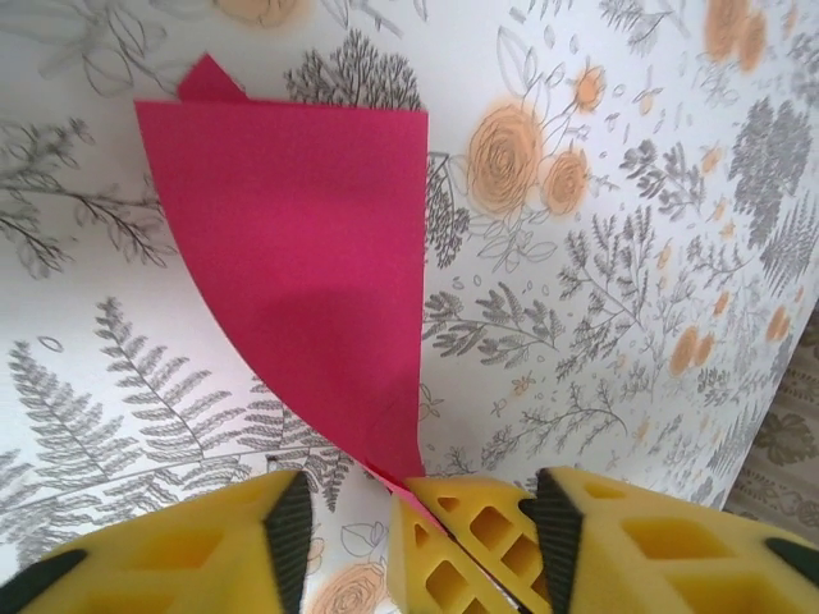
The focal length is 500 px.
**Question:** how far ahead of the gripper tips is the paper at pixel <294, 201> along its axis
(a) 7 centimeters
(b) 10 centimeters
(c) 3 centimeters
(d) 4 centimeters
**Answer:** a

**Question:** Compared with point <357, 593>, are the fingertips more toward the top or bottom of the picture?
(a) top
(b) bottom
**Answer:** a

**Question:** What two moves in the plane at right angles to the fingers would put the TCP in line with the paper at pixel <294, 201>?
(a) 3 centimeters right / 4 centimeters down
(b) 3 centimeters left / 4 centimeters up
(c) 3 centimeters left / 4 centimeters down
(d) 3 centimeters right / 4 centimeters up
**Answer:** b

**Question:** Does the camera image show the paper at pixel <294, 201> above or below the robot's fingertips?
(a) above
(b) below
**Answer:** a

